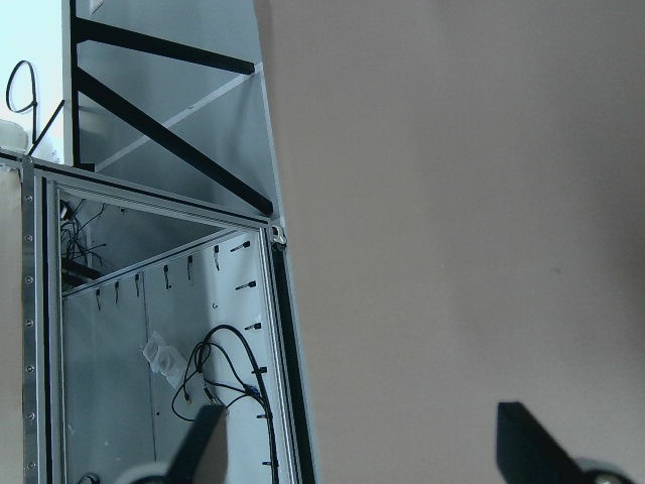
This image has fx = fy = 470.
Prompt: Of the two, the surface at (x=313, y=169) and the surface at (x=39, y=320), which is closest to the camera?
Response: The surface at (x=313, y=169).

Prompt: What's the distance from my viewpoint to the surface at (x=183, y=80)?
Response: Approximately 182.0 cm.

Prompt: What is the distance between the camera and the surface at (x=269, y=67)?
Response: Approximately 57.8 cm.

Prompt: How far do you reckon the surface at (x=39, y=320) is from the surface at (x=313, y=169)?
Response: Approximately 62.6 cm.

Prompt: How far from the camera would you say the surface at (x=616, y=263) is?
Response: Approximately 37.1 cm.

